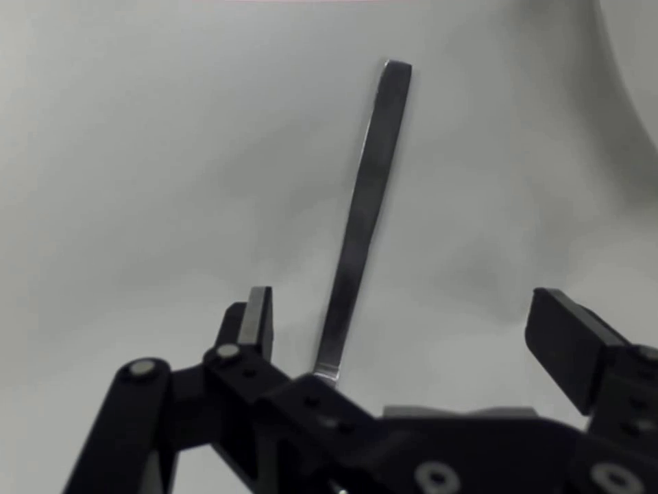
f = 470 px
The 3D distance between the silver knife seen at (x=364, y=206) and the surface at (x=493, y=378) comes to 76 millimeters.
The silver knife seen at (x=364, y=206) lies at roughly 169 millimeters from the camera.
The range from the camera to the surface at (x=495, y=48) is 166 millimeters.
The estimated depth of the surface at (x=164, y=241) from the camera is 173 millimeters.
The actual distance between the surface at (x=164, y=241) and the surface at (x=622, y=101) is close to 168 millimeters.
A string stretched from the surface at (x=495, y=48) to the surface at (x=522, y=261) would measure 75 millimeters.
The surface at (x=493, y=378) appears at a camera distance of 169 millimeters.
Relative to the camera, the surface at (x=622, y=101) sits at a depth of 164 millimeters.
